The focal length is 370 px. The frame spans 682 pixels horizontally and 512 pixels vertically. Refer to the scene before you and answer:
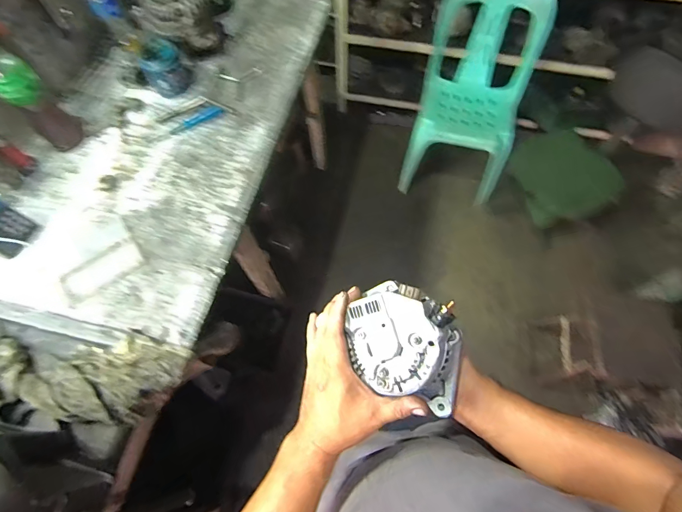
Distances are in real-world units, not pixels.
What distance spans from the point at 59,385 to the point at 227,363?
2.258 feet

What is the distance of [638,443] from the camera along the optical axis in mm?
391

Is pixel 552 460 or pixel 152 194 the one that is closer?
pixel 552 460

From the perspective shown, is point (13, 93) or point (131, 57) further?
point (131, 57)

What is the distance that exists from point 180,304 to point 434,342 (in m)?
0.54

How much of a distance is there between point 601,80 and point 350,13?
1.26 meters

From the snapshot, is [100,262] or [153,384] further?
[100,262]

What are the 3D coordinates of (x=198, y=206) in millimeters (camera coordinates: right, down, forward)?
(-322, -111, 830)

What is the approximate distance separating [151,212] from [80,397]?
1.283 ft

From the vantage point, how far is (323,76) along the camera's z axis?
2.03 m

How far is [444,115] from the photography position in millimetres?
1593

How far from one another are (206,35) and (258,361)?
106.1 centimetres

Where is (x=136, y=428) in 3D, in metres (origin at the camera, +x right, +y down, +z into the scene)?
(-0.395, 0.334, 0.711)

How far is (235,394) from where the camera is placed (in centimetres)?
130.3

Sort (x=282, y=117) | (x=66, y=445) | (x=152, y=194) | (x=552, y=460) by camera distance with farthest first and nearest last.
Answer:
(x=282, y=117)
(x=152, y=194)
(x=66, y=445)
(x=552, y=460)

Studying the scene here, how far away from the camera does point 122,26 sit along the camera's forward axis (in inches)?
40.05

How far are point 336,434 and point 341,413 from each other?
0.03 meters

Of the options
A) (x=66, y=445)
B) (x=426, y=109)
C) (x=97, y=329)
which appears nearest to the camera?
(x=66, y=445)

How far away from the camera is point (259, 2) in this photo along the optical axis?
1153 millimetres

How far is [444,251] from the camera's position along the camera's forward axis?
1702mm

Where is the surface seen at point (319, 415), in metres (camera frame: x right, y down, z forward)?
(-0.023, 0.175, 0.401)

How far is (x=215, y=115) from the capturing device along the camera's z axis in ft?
3.06

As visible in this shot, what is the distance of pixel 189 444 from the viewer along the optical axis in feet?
3.79
